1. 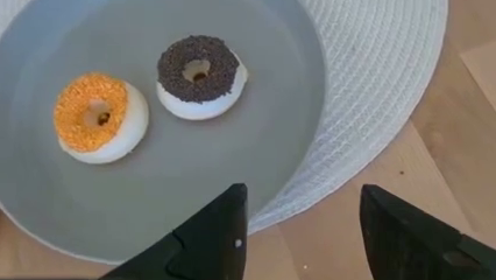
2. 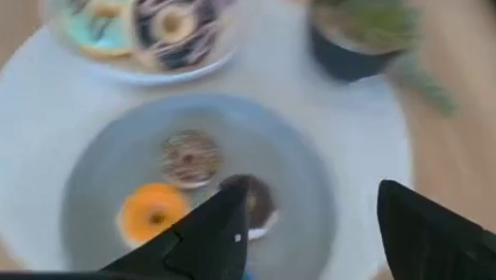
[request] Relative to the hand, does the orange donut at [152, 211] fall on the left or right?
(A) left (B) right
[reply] A
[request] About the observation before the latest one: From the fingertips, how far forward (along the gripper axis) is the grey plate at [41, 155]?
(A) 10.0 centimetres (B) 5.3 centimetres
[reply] A
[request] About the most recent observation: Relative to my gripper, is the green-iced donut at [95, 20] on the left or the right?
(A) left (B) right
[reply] A
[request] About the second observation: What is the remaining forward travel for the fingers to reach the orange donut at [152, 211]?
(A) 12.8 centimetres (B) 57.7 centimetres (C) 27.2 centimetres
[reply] A
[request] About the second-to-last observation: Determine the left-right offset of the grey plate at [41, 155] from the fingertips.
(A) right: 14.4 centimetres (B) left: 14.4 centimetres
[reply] B
